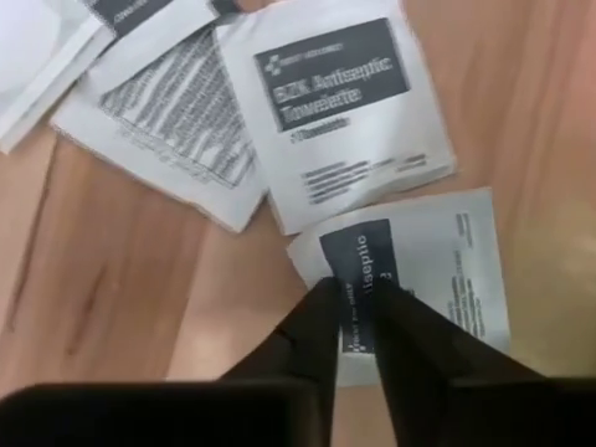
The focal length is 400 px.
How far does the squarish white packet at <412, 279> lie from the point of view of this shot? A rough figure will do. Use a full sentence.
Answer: The squarish white packet at <412, 279> sits 4 in from the camera.
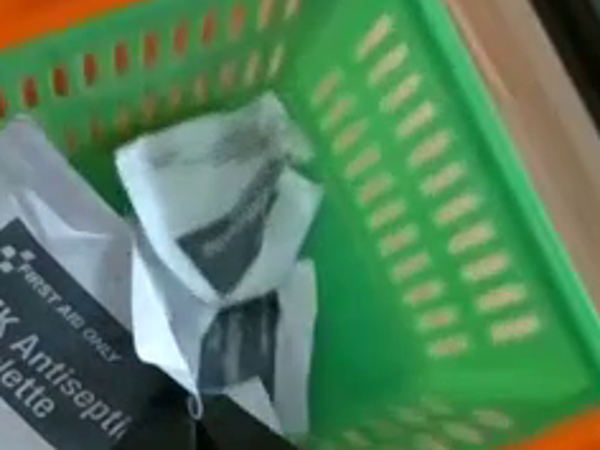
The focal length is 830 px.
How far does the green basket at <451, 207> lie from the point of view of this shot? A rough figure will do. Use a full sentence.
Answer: The green basket at <451, 207> sits 7 in from the camera.
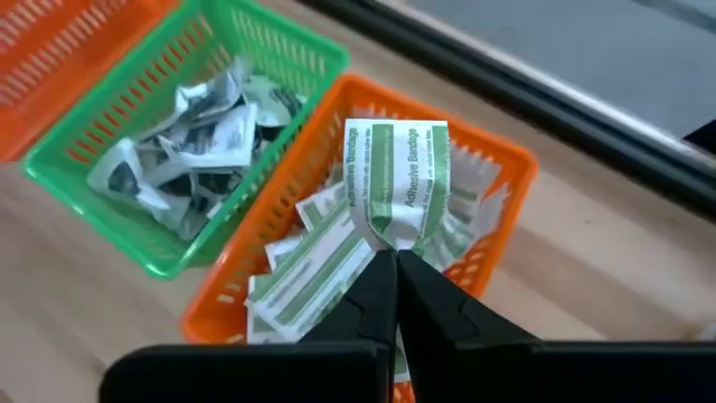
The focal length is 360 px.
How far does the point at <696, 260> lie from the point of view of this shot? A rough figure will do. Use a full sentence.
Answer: The point at <696, 260> sits 8 in from the camera.
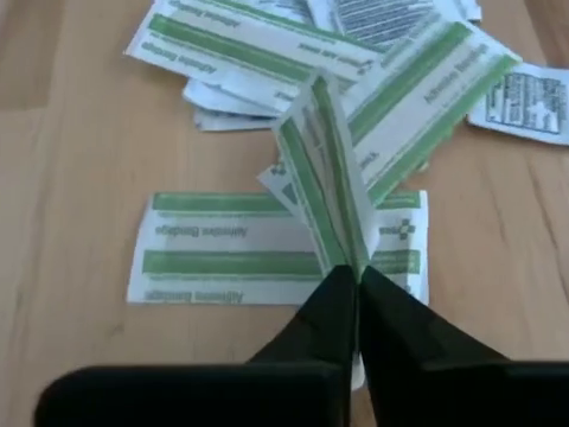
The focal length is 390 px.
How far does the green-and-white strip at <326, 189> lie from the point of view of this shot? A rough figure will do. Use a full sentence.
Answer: The green-and-white strip at <326, 189> sits 5 in from the camera.
